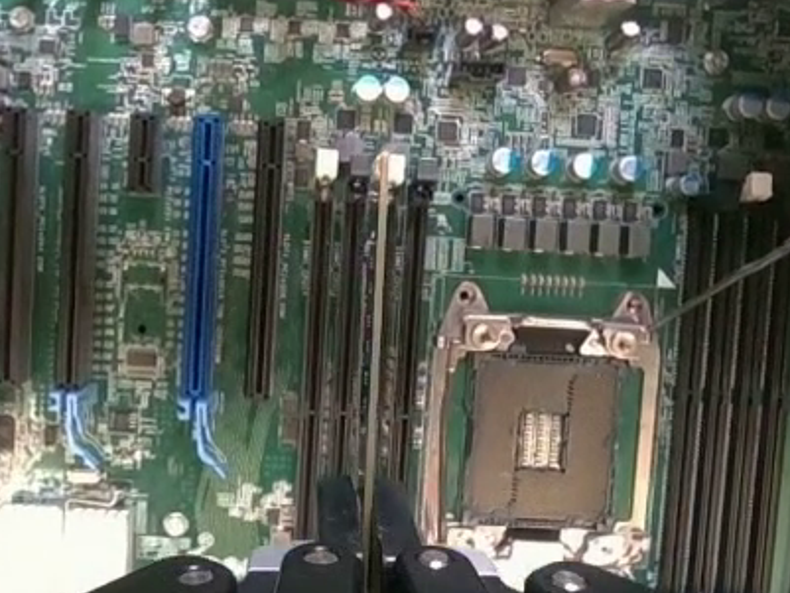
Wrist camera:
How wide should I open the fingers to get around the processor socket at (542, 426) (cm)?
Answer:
5 cm
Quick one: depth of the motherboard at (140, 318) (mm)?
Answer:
256 mm
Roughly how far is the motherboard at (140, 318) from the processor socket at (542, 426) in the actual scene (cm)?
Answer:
14 cm
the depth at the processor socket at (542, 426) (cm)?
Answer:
26 cm
